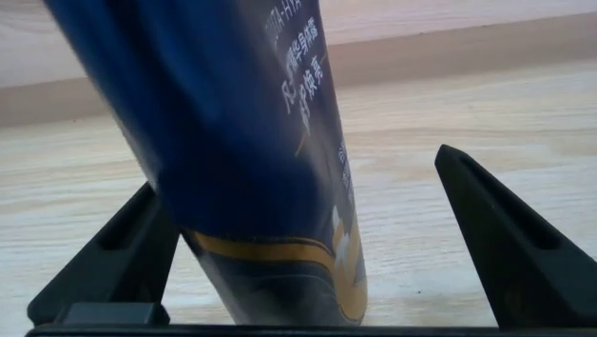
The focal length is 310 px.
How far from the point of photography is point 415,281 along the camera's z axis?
165mm

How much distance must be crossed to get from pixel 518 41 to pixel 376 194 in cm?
29.9

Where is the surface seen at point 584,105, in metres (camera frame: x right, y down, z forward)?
(0.241, -0.053, 0.261)

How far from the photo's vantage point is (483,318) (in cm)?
14.7

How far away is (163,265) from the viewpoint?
88mm

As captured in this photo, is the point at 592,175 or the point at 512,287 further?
the point at 592,175

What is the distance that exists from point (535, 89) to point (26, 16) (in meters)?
0.610

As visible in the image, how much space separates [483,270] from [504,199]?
2.2cm

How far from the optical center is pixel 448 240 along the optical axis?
0.181 metres

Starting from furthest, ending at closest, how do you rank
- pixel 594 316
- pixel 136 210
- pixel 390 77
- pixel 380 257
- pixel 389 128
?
1. pixel 390 77
2. pixel 389 128
3. pixel 380 257
4. pixel 136 210
5. pixel 594 316

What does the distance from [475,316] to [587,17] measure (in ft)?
1.435

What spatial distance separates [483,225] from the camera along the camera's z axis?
9.1 cm

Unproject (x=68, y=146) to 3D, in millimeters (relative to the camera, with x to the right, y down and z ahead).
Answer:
(-235, -23, 310)

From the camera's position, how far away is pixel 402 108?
0.284 m

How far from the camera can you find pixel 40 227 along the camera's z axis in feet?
0.748

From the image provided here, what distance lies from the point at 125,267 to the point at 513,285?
95mm

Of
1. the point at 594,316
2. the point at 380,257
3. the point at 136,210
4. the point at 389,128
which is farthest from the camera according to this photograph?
the point at 389,128

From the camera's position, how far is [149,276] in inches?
3.14

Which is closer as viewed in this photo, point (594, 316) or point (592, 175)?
point (594, 316)

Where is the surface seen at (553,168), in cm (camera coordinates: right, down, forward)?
(17.6, 0.0, 21.3)

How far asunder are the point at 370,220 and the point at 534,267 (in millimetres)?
127

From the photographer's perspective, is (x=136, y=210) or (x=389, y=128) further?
(x=389, y=128)

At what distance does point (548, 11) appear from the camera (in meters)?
0.386
